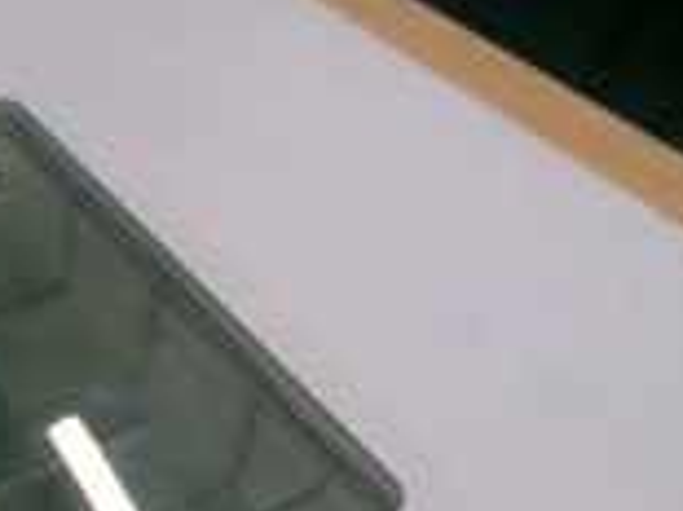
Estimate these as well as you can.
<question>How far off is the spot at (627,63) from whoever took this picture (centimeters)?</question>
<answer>160.6 centimeters.</answer>
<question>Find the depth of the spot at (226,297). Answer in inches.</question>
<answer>13.3 inches.</answer>
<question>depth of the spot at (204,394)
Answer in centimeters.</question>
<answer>24.7 centimeters.</answer>
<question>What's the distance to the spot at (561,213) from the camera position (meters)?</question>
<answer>0.432 meters.</answer>
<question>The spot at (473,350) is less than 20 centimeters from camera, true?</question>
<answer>No.</answer>
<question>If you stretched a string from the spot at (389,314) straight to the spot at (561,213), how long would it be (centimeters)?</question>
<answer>11.6 centimeters.</answer>
